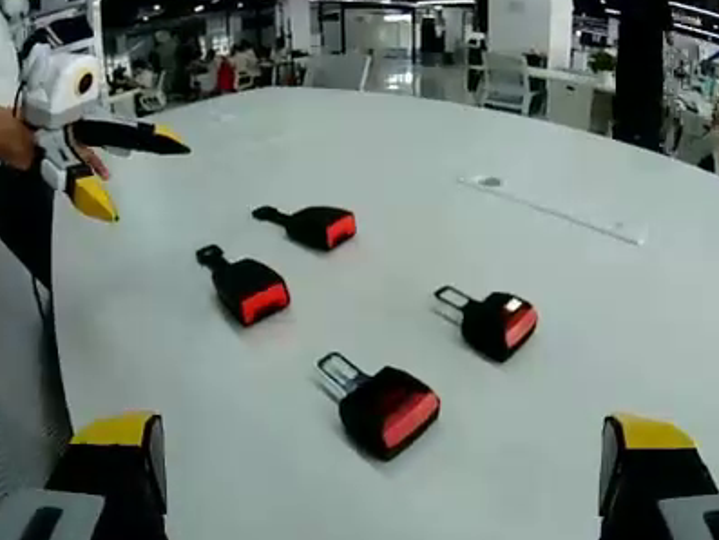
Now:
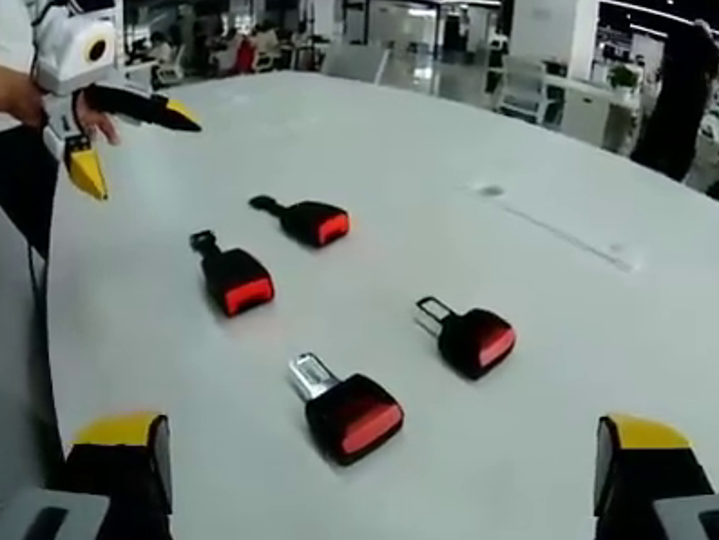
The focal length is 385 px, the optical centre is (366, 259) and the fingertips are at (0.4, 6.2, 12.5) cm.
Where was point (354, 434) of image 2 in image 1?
[392, 427]
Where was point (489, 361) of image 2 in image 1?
[515, 342]
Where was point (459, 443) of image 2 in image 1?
[495, 425]
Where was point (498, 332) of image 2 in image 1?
[520, 313]
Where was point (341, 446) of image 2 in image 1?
[381, 441]
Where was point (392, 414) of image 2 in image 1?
[428, 403]
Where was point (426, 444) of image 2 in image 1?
[463, 431]
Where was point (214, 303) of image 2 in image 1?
[229, 314]
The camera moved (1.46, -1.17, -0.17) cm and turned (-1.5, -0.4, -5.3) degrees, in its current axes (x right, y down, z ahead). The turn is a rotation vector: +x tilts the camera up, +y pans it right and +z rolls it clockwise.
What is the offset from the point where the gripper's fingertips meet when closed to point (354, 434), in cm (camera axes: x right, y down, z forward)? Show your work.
Same point in image 1: (392, 427)
Lens distortion: too large to triangulate
Depth: about 21.3 cm
Right of the camera: about -0.7 cm
Down from the camera: about 10.4 cm
From the fingertips = (right, down, depth) - fingertips = (-0.7, 10.4, 21.3) - (0.4, 6.2, 12.5) = (-1.1, 4.2, 8.8) cm
Between the fingers? no
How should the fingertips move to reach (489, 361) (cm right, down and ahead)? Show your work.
Same point in image 1: (515, 342)
Lens distortion: too large to triangulate
Depth: about 27.8 cm
Right of the camera: about 9.5 cm
Down from the camera: about 7.8 cm
From the fingertips = (right, down, depth) - fingertips = (9.5, 7.8, 27.8) - (0.4, 6.2, 12.5) = (9.1, 1.6, 15.3) cm
Between the fingers? no
